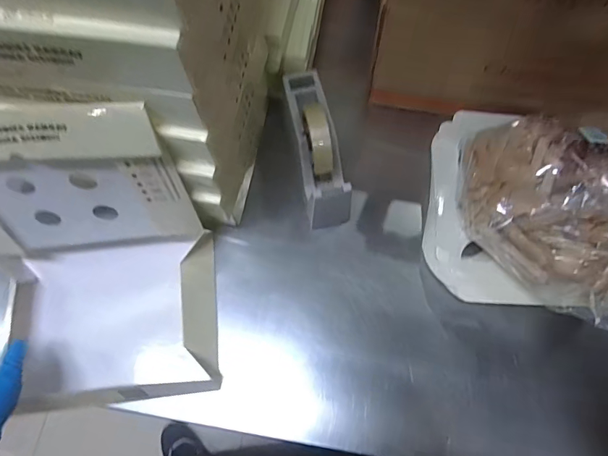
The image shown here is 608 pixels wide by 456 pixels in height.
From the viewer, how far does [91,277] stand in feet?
2.060

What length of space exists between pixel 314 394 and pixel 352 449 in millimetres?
83

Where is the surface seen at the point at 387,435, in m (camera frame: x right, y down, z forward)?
(0.108, 0.267, 0.550)

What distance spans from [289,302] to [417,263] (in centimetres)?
19.4

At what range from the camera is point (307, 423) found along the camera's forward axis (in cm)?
57.0

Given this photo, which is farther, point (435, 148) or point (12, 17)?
point (435, 148)

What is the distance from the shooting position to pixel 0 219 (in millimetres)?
539

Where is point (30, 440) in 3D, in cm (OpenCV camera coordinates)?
(-82.5, 64.1, 128.9)

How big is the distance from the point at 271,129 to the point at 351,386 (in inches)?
15.88

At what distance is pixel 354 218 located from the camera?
25.78 inches

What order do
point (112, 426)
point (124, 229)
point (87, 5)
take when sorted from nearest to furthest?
point (87, 5), point (124, 229), point (112, 426)

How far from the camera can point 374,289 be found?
1.993 ft

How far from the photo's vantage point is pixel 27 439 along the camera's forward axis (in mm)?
1285

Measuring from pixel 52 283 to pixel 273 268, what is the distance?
32.0cm

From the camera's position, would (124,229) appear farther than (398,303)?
Yes

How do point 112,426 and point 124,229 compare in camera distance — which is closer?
point 124,229

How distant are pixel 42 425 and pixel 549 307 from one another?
1.440 meters

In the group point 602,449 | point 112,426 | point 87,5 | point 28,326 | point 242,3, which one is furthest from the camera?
point 112,426

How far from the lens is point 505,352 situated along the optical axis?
22.91 inches

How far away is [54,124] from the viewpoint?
1.329ft

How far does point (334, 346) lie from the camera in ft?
1.935

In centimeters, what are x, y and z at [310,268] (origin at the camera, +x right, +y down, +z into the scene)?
(0.9, 5.9, 61.9)

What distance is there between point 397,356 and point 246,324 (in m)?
0.212
